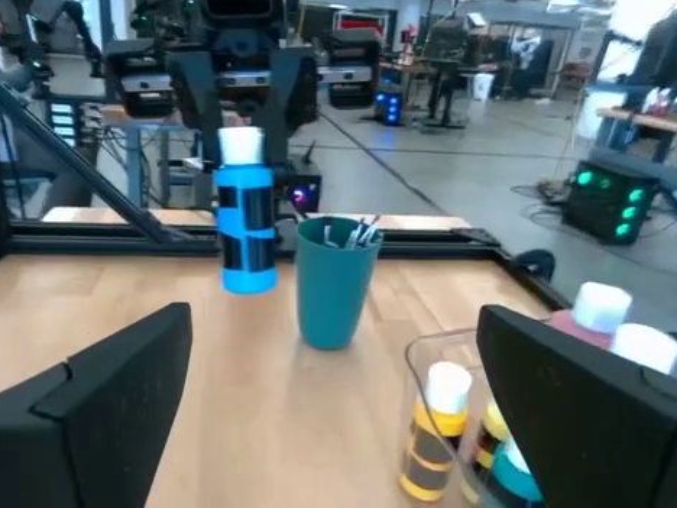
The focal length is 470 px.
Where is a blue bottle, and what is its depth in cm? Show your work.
Position in the image: (245, 175)
Opposite edges: (242, 128), (249, 295)
Apparent size = √((249 − 242)² + (295 − 128)²) = 167 px
True size ≈ 9.7 cm
Distance from the camera = focal length × true size / apparent size = 470 × 9.7 / 167 = 27.3 cm
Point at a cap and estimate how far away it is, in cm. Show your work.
Position in the image: (602, 300)
Opposite edges: (593, 331), (608, 285)
Apparent size = √((608 − 593)² + (331 − 285)²) = 48 px
True size ≈ 3.0 cm
Distance from the camera = focal length × true size / apparent size = 470 × 3.0 / 48 = 29.4 cm
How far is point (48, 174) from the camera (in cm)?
206.3
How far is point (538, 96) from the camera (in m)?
5.26
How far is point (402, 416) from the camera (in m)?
0.41
